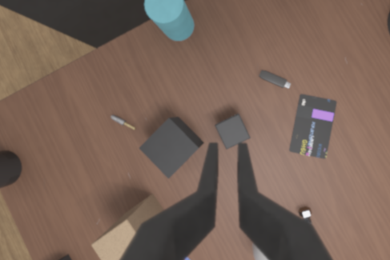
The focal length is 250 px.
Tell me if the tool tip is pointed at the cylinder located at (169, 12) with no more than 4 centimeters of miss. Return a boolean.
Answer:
False
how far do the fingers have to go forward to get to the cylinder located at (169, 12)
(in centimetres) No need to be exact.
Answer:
Still 22 centimeters.
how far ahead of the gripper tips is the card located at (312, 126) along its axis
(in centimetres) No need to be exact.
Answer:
Around 22 centimeters forward.
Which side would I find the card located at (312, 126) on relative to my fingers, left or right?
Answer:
The answer is right.
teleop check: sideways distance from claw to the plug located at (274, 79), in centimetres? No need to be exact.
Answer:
7 centimeters right or so.
